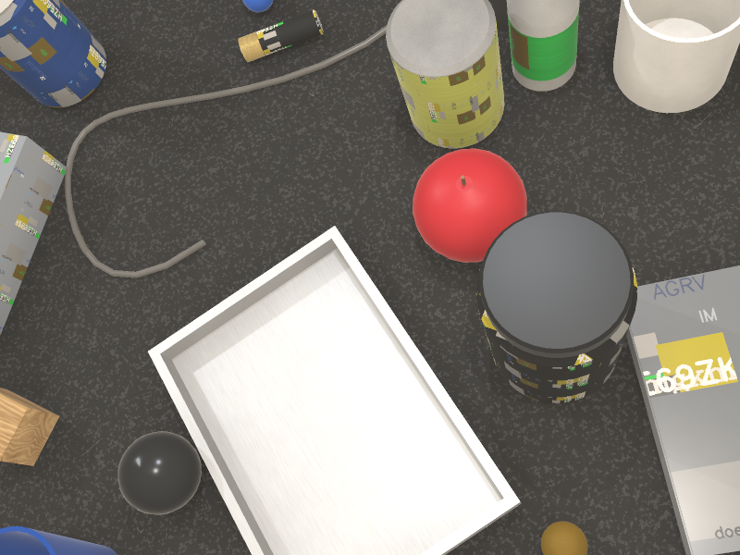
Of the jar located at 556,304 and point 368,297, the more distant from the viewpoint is point 368,297.
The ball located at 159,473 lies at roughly 0.531 metres from the camera.
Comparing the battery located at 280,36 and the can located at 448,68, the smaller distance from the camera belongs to the can.
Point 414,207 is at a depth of 0.553 metres.
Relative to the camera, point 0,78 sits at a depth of 0.742 metres.
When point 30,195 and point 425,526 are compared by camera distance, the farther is point 30,195.
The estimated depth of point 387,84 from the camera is 0.651 metres.
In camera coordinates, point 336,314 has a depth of 0.594 metres.
